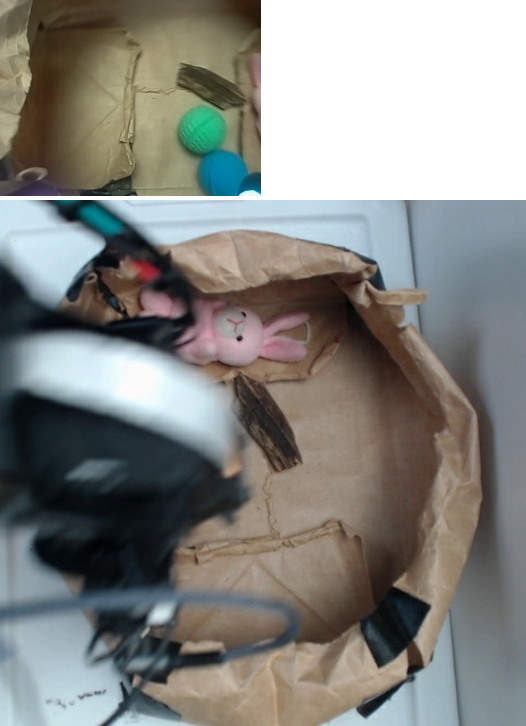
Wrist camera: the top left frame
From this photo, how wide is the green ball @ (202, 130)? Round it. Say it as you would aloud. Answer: four centimetres
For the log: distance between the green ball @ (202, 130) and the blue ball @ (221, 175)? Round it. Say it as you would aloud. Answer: four centimetres
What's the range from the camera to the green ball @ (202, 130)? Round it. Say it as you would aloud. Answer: nineteen centimetres
